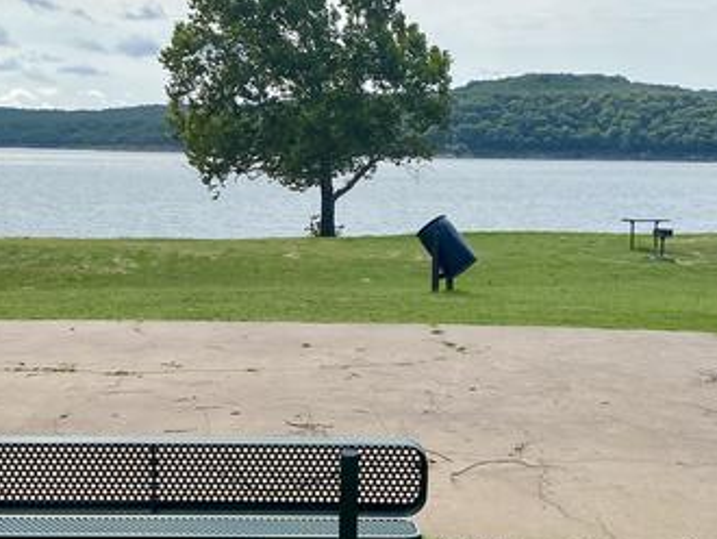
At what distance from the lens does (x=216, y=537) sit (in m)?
3.52

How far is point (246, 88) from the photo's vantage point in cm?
3901

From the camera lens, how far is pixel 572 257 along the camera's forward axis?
76.6 ft

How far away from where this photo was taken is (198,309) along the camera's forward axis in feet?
43.9

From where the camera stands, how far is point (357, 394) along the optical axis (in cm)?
808

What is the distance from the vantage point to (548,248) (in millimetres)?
25348

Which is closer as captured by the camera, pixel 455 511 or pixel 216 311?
pixel 455 511

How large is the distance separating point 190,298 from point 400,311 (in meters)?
2.90

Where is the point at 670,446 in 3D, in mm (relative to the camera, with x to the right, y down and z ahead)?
(1665, 941, 6885)

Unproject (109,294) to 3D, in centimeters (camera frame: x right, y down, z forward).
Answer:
(-318, 32, 1592)

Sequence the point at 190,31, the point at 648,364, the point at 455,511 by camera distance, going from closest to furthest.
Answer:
the point at 455,511 < the point at 648,364 < the point at 190,31

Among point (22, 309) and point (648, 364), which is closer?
point (648, 364)

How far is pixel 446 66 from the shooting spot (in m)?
39.3

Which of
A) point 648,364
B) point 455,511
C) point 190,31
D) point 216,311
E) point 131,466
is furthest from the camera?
point 190,31

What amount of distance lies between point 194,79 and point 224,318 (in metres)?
27.4

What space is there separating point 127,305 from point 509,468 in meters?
8.44

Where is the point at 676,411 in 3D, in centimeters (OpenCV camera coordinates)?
(194, 86, 785)

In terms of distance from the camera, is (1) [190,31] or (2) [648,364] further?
(1) [190,31]

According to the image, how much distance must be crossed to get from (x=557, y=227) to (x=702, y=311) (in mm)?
31133

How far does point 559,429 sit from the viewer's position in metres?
7.23

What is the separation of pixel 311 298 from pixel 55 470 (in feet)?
38.2

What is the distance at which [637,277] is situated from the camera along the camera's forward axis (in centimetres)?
2067

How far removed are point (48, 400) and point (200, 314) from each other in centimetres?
525
